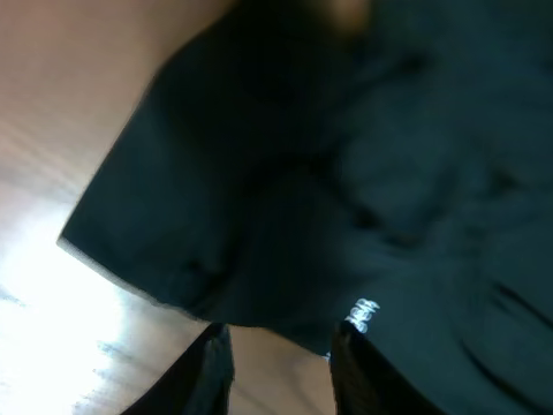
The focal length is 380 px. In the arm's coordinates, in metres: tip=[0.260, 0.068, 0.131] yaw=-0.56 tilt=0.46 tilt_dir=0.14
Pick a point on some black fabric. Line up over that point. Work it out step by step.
Black fabric: at (389, 168)
Going straight down, the gripper lands at: (196, 226)
Gap right in the picture ≈ 0.135 m
Gap up in the picture ≈ 0.034 m
Picture right, in the arm's axes = (cos(yaw), sin(yaw)) = (cos(-0.56), sin(-0.56)) = (0.847, -0.531)
Picture up, in the arm's axes = (-sin(yaw), cos(yaw)) = (0.531, 0.847)
Move = gap right · picture right + gap up · picture up = 0.135 · (0.847, -0.531) + 0.034 · (0.531, 0.847) = (0.132, -0.043) m
Goal = tip + move = (0.260, 0.068) + (0.132, -0.043) = (0.392, 0.025) m
Distance to move = √(0.132² + (-0.043)²) = 0.139 m
Lined up before moving (within 0.02 m)? 0.139 ≥ 0.02, so no
